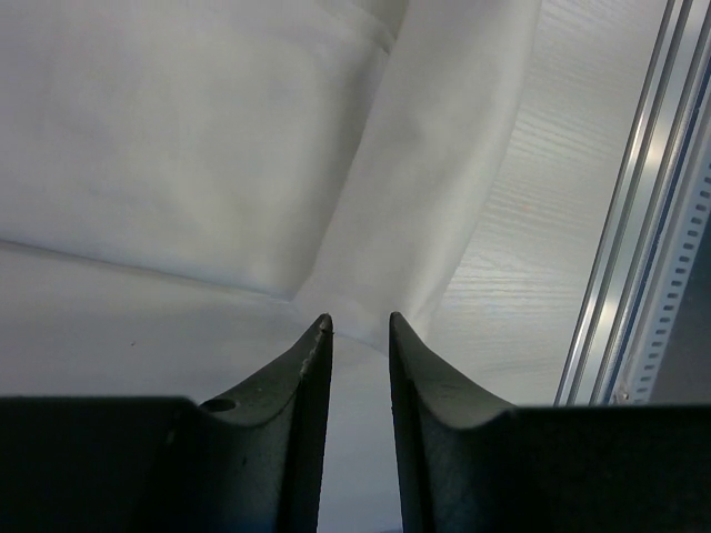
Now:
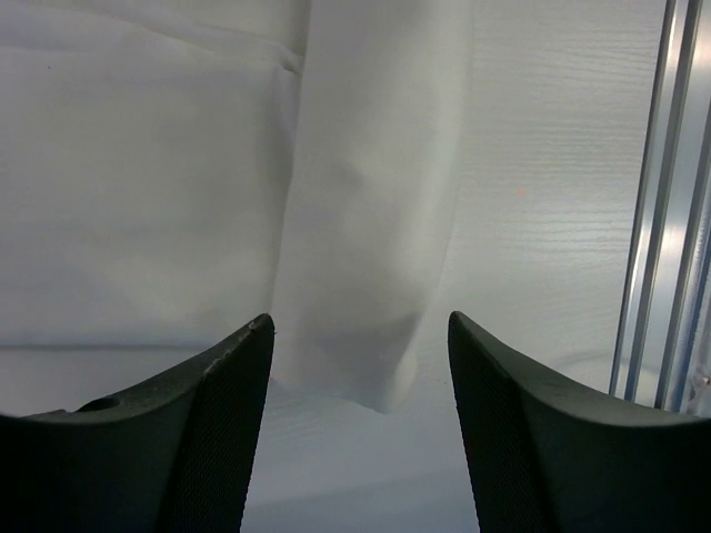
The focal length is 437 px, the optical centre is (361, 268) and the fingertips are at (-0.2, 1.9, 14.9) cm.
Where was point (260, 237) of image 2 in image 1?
[321, 196]
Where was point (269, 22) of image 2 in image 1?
[386, 7]
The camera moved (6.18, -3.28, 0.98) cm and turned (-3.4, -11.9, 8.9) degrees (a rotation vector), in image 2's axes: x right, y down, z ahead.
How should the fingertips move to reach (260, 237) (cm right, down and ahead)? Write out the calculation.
Match in image 1: (321, 196)
Lens distortion: small
Corrected for the turn = (321, 196) rotated by (3.4, 11.9, -8.9) degrees = (399, 169)
Shift in x = 399 - 260 = 139 px
Pixels from centre = 399 - 361 = 38 px
Depth = (focal length * move right - pixels from centre * move ahead) / shift = (437 * 6.18 - 38 * 0.98) / 139 = (2700.66 - 37.24) / 139 = 2663.42 / 139 = 19.2 cm
Right of the camera = (x - centre x) * depth / focal length = (260 - 361) * 19.2 / 437 = -4.4 cm
Down from the camera = (y - centre y) * depth / focal length = (237 - 268) * 19.2 / 437 = -1.4 cm
From the fingertips = (right, down, depth) - fingertips = (-4.4, -1.4, 19.2) - (-0.2, 1.9, 14.9) = (-4.2, -3.3, 4.3) cm
Would closing now pinch that exact spot? no
